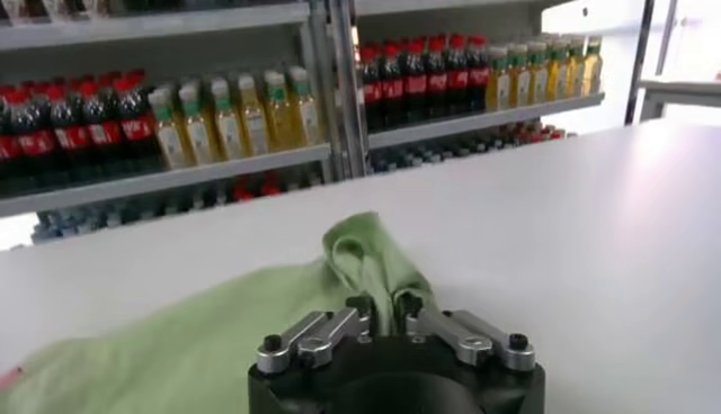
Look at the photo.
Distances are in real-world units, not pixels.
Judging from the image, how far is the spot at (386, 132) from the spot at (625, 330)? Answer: approximately 90.4 cm
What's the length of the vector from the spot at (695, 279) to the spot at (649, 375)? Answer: approximately 12.5 cm
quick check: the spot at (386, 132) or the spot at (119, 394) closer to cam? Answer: the spot at (119, 394)
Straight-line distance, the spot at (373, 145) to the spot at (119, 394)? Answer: approximately 94.4 cm
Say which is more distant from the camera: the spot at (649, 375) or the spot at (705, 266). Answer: the spot at (705, 266)
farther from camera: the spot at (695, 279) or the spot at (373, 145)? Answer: the spot at (373, 145)
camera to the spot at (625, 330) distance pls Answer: approximately 25.0 cm
